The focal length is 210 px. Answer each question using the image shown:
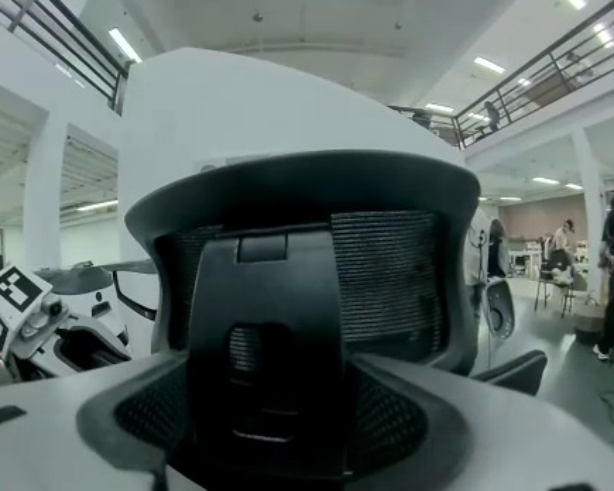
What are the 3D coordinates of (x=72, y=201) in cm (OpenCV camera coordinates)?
(-465.9, -97.6, 269.6)

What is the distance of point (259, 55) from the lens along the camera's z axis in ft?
12.458

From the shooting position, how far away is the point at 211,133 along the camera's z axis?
179.7 centimetres

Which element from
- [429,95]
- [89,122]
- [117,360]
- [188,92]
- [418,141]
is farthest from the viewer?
[429,95]

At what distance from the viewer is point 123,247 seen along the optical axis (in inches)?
69.17

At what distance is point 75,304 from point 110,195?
11.701ft

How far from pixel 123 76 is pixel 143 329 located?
321.0 cm

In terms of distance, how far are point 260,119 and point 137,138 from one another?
1.393 meters

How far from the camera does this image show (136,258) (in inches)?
69.58

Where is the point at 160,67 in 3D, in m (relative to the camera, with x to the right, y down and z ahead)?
(-1.659, -2.222, 1.747)

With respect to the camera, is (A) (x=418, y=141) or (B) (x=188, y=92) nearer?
(B) (x=188, y=92)

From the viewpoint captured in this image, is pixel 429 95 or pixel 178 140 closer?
pixel 178 140

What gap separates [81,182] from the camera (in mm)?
2460

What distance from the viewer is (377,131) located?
7.015ft

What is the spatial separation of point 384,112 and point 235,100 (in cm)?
162.1

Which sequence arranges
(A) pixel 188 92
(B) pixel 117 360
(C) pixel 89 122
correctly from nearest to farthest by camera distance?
(B) pixel 117 360 → (C) pixel 89 122 → (A) pixel 188 92

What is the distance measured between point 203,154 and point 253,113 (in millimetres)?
632

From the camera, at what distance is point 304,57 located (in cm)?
419.2

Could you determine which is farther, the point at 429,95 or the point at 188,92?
the point at 429,95

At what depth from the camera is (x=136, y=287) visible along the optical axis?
49.99 inches

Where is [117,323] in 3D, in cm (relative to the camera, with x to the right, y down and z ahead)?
(-108.9, 46.6, 89.8)

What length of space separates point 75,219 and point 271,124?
529.3 cm

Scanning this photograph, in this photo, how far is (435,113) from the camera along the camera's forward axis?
4413mm
